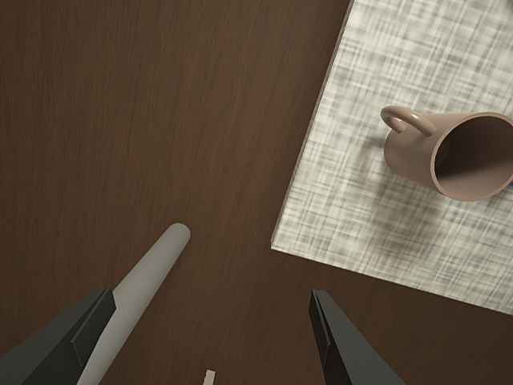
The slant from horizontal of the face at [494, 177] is 90°.
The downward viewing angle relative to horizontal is 74°.
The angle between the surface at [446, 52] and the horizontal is 0°.
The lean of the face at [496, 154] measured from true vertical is 0°.
